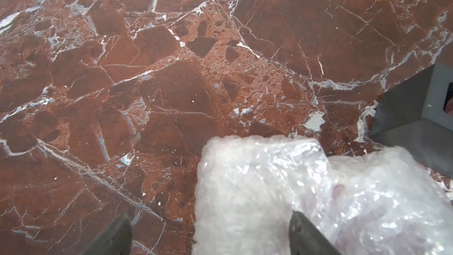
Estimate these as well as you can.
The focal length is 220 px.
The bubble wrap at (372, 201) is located 7 centimetres from the end effector's fingertips.
